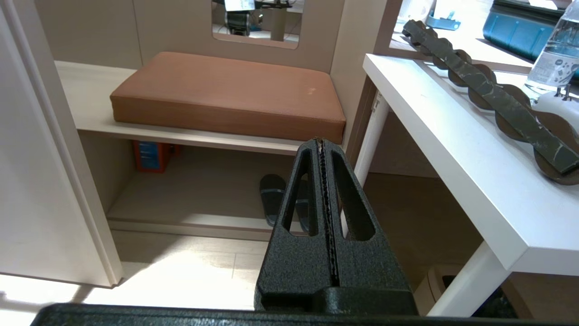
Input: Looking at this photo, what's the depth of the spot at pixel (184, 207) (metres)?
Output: Approx. 1.064 meters
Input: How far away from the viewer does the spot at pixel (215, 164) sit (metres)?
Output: Approx. 1.256 meters
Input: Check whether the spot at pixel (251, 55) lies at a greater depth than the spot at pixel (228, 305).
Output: Yep
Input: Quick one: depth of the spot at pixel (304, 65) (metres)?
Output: Approx. 1.165 meters
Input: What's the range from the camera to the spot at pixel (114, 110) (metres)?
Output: Approx. 0.808 meters
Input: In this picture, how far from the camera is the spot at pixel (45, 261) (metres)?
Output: Approx. 0.802 meters
